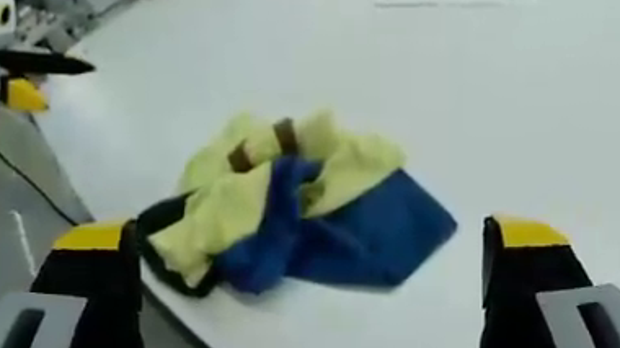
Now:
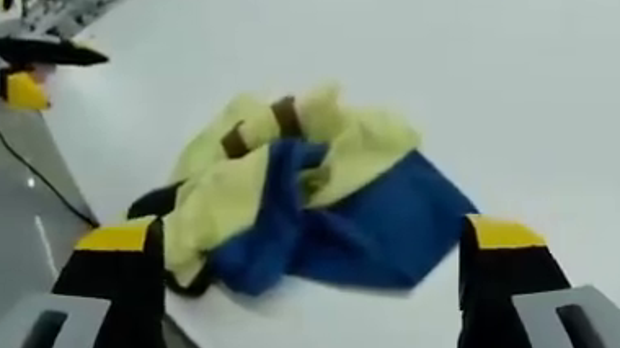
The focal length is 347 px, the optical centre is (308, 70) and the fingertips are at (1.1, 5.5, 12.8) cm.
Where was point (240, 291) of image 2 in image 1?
[245, 291]
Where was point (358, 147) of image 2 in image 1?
[349, 165]
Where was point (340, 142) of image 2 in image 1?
[334, 160]
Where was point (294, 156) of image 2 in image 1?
[293, 171]
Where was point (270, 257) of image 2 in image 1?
[271, 260]
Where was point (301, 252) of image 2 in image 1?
[298, 256]
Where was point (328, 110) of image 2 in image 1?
[323, 132]
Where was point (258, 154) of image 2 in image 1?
[261, 169]
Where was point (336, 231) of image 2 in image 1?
[330, 237]
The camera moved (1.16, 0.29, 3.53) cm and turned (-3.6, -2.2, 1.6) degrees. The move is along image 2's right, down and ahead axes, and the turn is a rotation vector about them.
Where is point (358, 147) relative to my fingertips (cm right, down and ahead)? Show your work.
In image 1: (349, 165)
Lens distortion: small
Corrected for the turn = (349, 165) rotated by (3.6, 2.2, -1.6) degrees = (364, 141)
Disparity in x = 364 − 358 = 6 px, too small to triangulate
Estimated depth ≈ 28.9 cm
Right of the camera ≈ 4.2 cm
Down from the camera ≈ 6.6 cm
Offset = (right, down, depth) − fingertips = (4.2, 6.6, 28.9) − (1.1, 5.5, 12.8) = (3.1, 1.1, 16.1) cm
Would the fingertips close on that exact spot? no
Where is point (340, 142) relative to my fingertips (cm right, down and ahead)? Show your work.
In image 1: (334, 160)
Lens distortion: small
Corrected for the turn = (334, 160) rotated by (3.6, 2.2, -1.6) degrees = (349, 136)
Disparity in x = 349 − 340 = 9 px, too small to triangulate
Estimated depth ≈ 29.5 cm
Right of the camera = (x − centre x) × depth / focal length = (340 − 308) × 29.5 / 347 = 2.7 cm
Down from the camera = (y − centre y) × depth / focal length = (142 − 70) × 29.5 / 347 = 6.1 cm
Offset = (right, down, depth) − fingertips = (2.7, 6.1, 29.5) − (1.1, 5.5, 12.8) = (1.6, 0.6, 16.7) cm
Would the fingertips close on that exact spot? no
